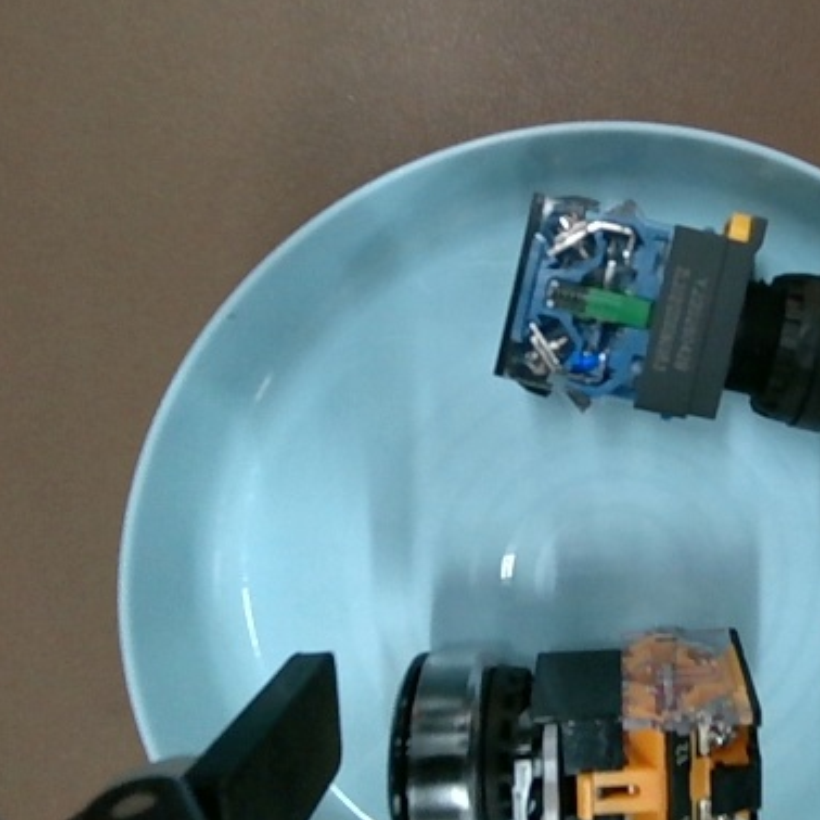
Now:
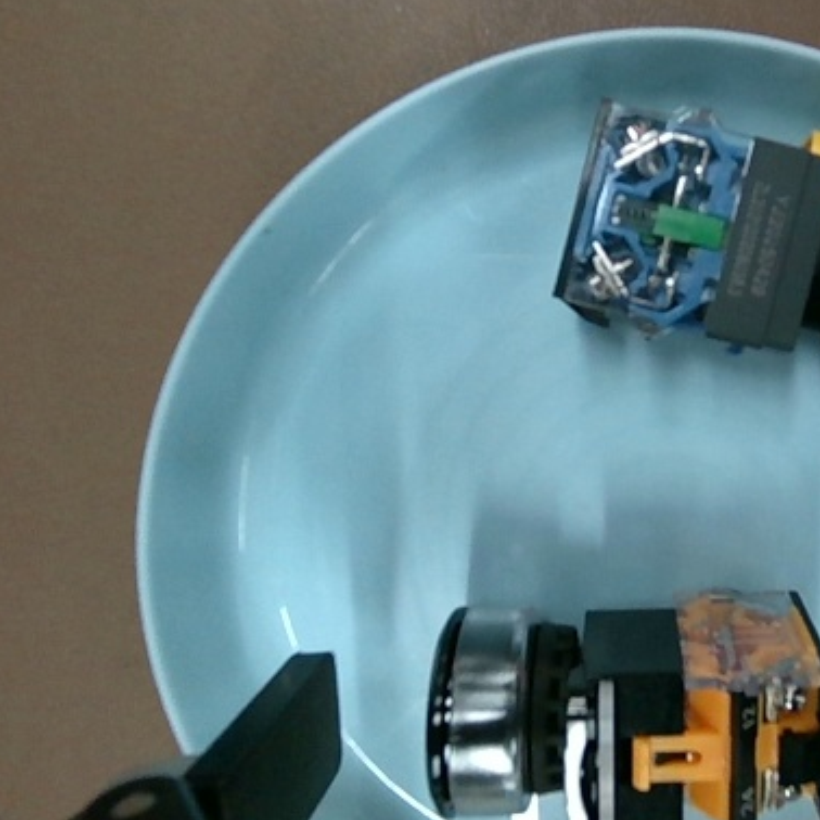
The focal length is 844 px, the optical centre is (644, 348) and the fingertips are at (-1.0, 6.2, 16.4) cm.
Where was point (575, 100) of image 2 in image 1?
[519, 185]
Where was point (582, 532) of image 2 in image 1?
[534, 581]
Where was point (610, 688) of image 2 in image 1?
[554, 730]
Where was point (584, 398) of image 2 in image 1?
[534, 455]
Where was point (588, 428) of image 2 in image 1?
[538, 483]
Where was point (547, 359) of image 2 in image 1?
[498, 420]
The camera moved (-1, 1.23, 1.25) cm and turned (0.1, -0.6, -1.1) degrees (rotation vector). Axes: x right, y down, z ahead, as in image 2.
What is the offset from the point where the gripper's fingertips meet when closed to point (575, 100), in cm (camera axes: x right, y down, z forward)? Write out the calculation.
Match in image 1: (519, 185)
Lens distortion: small
With the camera's turn undone = (519, 185) rotated by (-0.1, 0.6, 1.1) degrees = (531, 184)
Disparity in y = 184 - 100 = 84 px
Pixels from centre = 184 - 348 = -164 px
Depth = (focal length * move down - pixels from centre * move ahead) / disparity = (844 * 1.23 - (-164) * 1.25) / 84 = (1038.12 - (-205)) / 84 = 1243.12 / 84 = 14.8 cm
Right of the camera = (x - centre x) * depth / focal length = (575 - 644) * 14.8 / 844 = -1.2 cm
Down from the camera = (y - centre y) * depth / focal length = (100 - 348) * 14.8 / 844 = -4.3 cm
From the fingertips = (right, down, depth) - fingertips = (-1.2, -4.3, 14.8) - (-1.0, 6.2, 16.4) = (-0.2, -10.5, -1.6) cm
Between the fingers? no
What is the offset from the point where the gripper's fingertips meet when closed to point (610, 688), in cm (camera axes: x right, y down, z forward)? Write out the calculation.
Match in image 1: (554, 730)
Lens distortion: small
With the camera's turn undone = (554, 730) rotated by (-0.1, 0.6, 1.1) degrees = (556, 730)
Disparity in x = 556 - 610 = -54 px
Pixels from centre = 556 - 644 = -88 px
Depth = (focal length * move right - pixels from centre * move ahead) / disparity = (844 * (-1) - (-88) * 1.25) / (-54) = (-844 - (-110)) / (-54) = -734 / (-54) = 13.6 cm
Right of the camera = (x - centre x) * depth / focal length = (610 - 644) * 13.6 / 844 = -0.5 cm
Down from the camera = (y - centre y) * depth / focal length = (688 - 348) * 13.6 / 844 = 5.5 cm
From the fingertips = (right, down, depth) - fingertips = (-0.5, 5.5, 13.6) - (-1.0, 6.2, 16.4) = (0.5, -0.7, -2.8) cm
Between the fingers? maybe
